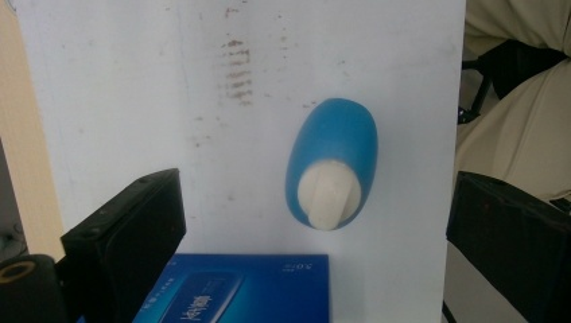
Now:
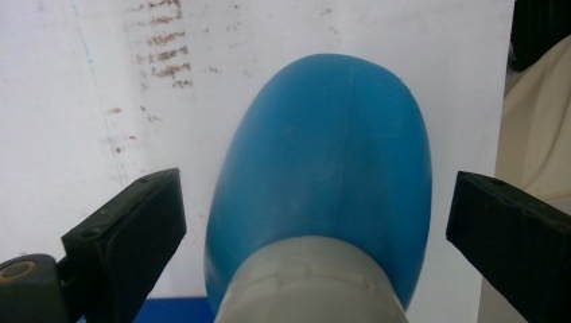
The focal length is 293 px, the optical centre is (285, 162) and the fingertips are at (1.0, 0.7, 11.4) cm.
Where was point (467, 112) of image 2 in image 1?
[433, 130]
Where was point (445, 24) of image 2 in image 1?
[417, 73]
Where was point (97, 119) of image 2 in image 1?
[186, 123]
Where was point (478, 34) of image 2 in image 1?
[439, 80]
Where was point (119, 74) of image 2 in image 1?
[204, 95]
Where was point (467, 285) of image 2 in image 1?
[435, 250]
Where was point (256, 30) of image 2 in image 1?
[296, 72]
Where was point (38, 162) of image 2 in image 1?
[142, 150]
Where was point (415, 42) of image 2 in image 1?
[398, 84]
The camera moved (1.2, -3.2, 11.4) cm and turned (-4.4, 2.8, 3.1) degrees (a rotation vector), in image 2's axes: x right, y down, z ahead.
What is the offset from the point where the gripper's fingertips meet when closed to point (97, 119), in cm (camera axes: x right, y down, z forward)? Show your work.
In image 1: (186, 123)
Lens distortion: small
Without the rotation = (186, 123) rotated by (4.4, -2.8, -3.1) degrees = (166, 105)
Disparity in x = 166 - 97 = 69 px
Pixels from centre = 166 - 285 = -119 px
Depth = (focal length * move right - pixels from centre * move ahead) / disparity = (293 * 1.2 - (-119) * 11.4) / 69 = (351.6 - (-1356.6)) / 69 = 1708.2 / 69 = 24.8 cm
Right of the camera: about -16.1 cm
Down from the camera: about -3.7 cm
From the fingertips = (right, down, depth) - fingertips = (-16.1, -3.7, 24.8) - (1.0, 0.7, 11.4) = (-17.1, -4.4, 13.4) cm
Between the fingers? no
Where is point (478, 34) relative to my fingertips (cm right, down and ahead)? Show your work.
In image 1: (439, 80)
Lens distortion: small
Without the rotation = (439, 80) rotated by (4.4, -2.8, -3.1) degrees = (420, 50)
Disparity in x = 420 - 478 = -58 px
Pixels from centre = 420 - 285 = 135 px
Depth = (focal length * move right - pixels from centre * move ahead) / disparity = (293 * 1.2 - 135 * 11.4) / (-58) = (351.6 - 1539) / (-58) = -1187.4 / (-58) = 20.5 cm
Right of the camera: about 13.6 cm
Down from the camera: about -9.1 cm
From the fingertips = (right, down, depth) - fingertips = (13.6, -9.1, 20.5) - (1.0, 0.7, 11.4) = (12.6, -9.8, 9.1) cm
Between the fingers? no
